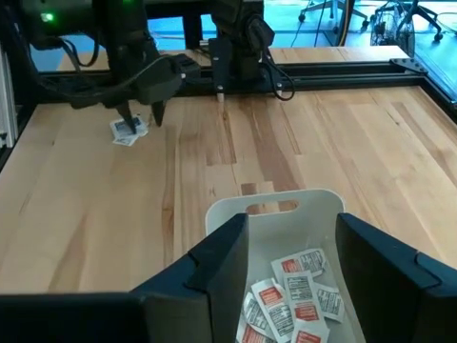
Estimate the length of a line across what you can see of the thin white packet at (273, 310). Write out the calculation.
True size ~ 2.4 cm
Opposite edges: (264, 315), (287, 305)
Size in the image = sqrt((287 - 264)**2 + (315 - 305)**2) = 25 px
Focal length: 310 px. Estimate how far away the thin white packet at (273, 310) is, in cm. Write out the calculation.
Distance = focal length * true size / size in the image = 310 * 2.4 / 25 = 29.8 cm
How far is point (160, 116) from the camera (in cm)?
48.4
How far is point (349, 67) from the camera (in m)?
0.646
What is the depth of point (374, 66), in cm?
65.5
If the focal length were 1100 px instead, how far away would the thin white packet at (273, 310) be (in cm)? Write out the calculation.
Distance = focal length * true size / size in the image = 1100 * 2.4 / 25 = 105.6 cm
